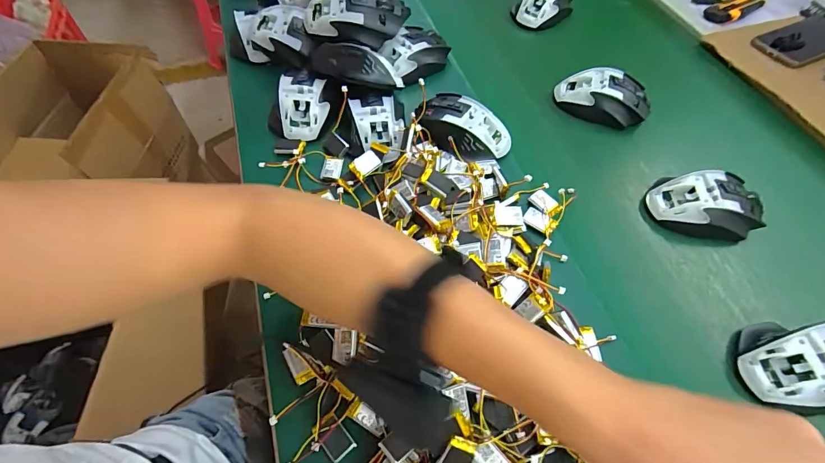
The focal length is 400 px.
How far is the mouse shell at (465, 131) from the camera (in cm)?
45.6
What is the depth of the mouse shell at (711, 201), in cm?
42.5
